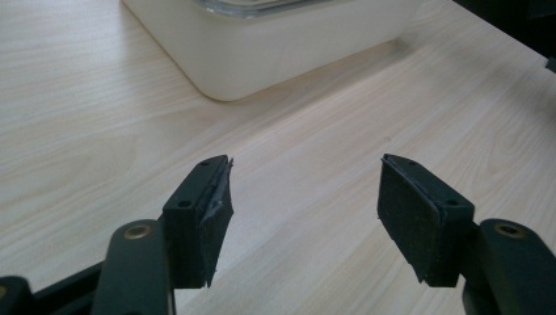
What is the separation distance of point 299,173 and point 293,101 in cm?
7.3

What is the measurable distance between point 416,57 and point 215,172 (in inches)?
13.50

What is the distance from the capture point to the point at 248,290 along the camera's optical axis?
0.507 ft

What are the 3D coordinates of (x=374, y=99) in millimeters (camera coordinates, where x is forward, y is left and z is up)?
(276, -93, 57)

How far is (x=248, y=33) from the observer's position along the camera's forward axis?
17.3 centimetres

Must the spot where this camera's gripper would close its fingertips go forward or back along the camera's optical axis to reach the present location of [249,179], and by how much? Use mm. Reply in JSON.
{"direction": "forward", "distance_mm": 80}

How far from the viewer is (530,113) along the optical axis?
329 mm

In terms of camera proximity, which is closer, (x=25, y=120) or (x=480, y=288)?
(x=480, y=288)

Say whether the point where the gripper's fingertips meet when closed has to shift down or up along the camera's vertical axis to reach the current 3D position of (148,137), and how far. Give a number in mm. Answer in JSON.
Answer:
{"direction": "up", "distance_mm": 22}

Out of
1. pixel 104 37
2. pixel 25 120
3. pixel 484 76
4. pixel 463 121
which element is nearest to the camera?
pixel 25 120

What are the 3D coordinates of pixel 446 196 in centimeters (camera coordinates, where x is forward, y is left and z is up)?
(7.3, -4.3, -1.0)

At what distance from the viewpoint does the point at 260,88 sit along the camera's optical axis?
0.234 meters

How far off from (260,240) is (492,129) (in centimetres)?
27.6

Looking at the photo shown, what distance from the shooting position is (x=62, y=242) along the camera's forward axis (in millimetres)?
147

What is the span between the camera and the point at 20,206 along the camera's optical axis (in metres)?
0.151

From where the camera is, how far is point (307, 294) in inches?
6.31

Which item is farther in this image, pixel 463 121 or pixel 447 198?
pixel 463 121

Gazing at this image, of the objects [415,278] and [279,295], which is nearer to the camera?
[279,295]

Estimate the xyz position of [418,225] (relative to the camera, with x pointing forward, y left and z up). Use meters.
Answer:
(0.077, -0.038, -0.018)

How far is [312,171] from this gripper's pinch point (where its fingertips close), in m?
0.098

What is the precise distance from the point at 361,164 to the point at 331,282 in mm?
96

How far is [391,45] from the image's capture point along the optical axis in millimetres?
348

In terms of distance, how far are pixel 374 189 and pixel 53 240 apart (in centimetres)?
20.2

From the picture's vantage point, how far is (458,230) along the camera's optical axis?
2.72 inches

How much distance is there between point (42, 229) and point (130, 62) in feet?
0.459

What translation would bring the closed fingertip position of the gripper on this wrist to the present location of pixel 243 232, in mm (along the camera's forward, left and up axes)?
(58, 31, -38)

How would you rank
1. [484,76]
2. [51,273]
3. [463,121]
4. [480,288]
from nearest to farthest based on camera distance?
[480,288], [51,273], [463,121], [484,76]
